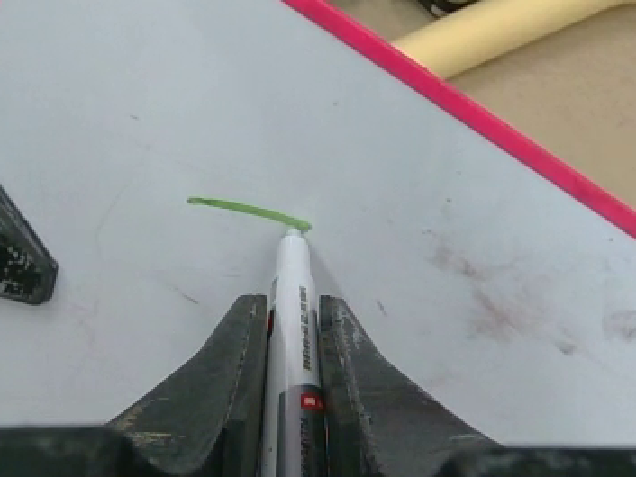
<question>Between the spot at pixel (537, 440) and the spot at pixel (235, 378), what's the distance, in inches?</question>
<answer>5.1 inches</answer>
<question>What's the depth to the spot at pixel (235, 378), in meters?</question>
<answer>0.098 meters</answer>
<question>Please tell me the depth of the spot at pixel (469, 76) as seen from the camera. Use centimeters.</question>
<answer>41.0 centimeters</answer>
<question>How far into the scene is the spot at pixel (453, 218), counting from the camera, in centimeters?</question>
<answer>18.5 centimeters</answer>
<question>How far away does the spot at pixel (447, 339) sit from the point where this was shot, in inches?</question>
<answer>7.6 inches</answer>
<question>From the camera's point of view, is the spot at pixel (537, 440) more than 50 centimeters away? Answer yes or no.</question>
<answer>No</answer>
